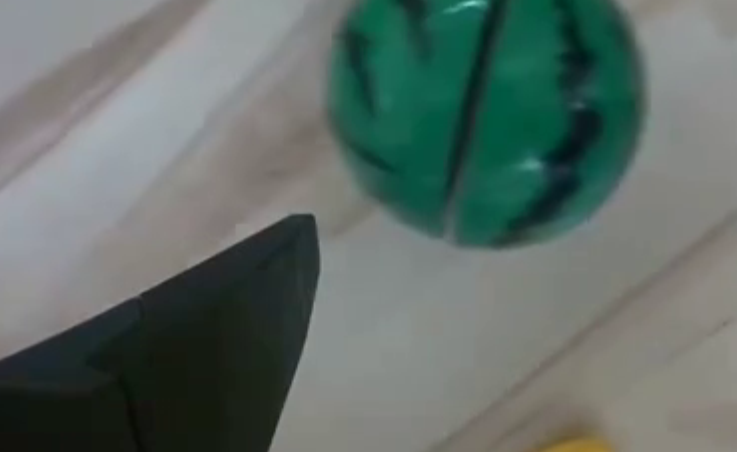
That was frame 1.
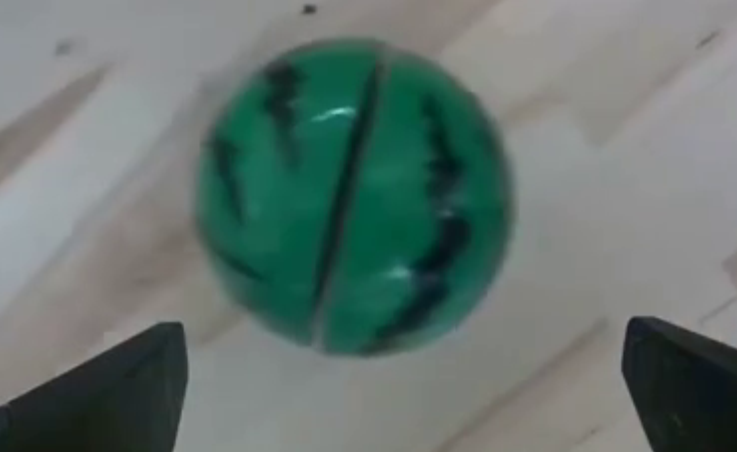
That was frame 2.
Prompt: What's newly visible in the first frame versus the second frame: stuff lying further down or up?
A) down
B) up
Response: A

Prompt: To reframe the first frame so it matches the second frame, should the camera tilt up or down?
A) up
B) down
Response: A

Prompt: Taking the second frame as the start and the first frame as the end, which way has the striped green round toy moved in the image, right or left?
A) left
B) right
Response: B

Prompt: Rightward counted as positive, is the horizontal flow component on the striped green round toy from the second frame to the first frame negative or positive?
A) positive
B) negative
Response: A

